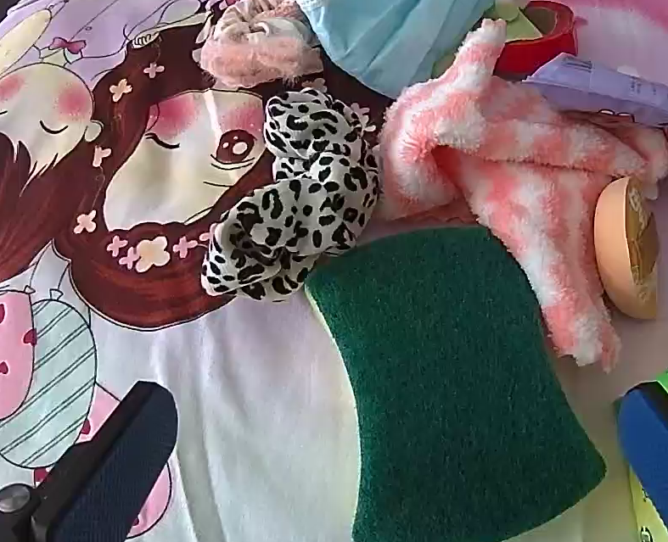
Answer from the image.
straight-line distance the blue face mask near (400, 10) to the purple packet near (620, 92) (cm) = 10
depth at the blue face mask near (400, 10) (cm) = 20
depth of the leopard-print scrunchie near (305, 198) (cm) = 16
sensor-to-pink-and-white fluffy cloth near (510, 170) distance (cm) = 16
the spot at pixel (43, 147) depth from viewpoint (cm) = 24
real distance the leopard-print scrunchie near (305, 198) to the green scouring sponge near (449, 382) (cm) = 7
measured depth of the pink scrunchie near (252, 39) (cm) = 21
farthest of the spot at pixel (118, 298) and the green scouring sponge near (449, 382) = spot at pixel (118, 298)
